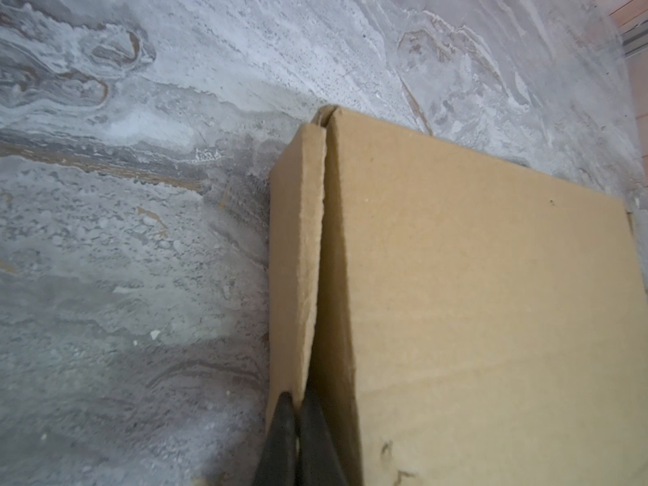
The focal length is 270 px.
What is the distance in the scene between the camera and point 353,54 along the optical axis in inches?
7.58

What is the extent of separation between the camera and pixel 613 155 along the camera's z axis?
463mm

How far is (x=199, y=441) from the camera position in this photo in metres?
0.112

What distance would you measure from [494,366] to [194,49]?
195 mm

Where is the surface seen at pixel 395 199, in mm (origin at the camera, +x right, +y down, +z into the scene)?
(29, -17, 116)

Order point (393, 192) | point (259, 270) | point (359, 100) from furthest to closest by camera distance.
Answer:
point (359, 100), point (259, 270), point (393, 192)

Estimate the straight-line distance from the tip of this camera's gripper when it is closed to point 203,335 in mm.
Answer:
54

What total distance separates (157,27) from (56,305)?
0.407ft

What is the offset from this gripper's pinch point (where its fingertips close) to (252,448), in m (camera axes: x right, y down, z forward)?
(-0.023, 0.038, 0.032)

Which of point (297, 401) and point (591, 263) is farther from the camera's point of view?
point (591, 263)

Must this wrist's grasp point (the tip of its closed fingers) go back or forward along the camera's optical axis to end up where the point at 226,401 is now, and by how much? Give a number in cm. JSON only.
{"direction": "forward", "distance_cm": 2.8}

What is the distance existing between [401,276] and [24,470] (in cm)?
14.9

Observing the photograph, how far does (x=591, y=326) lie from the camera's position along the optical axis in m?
0.174

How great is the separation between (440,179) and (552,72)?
0.371 meters

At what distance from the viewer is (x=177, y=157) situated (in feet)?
0.401

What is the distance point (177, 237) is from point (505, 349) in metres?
0.153

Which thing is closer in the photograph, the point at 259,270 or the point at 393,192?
the point at 393,192

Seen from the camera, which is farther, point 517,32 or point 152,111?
point 517,32

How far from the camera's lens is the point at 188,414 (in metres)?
0.111

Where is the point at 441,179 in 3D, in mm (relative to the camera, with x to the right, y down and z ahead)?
(53, -27, 134)

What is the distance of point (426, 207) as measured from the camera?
0.404 ft

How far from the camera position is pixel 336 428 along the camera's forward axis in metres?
0.090

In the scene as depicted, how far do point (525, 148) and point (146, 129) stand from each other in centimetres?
35.1

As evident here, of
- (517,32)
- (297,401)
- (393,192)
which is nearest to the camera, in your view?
(297,401)

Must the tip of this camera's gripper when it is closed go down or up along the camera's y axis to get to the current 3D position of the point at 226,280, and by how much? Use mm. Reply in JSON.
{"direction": "up", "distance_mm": 36}

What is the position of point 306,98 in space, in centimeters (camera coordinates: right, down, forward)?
(-1.1, -8.1, 16.6)

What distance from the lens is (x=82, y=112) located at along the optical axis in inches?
4.10
